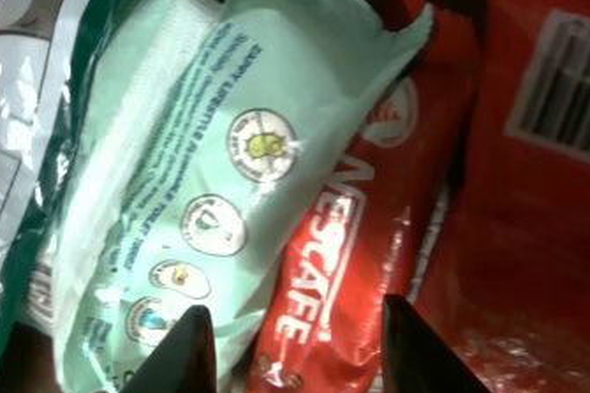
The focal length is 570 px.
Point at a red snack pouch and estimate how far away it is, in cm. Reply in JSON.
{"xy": [353, 245], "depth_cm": 11.0}
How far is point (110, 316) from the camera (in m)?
0.126
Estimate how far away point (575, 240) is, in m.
0.089
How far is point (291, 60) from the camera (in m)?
0.099
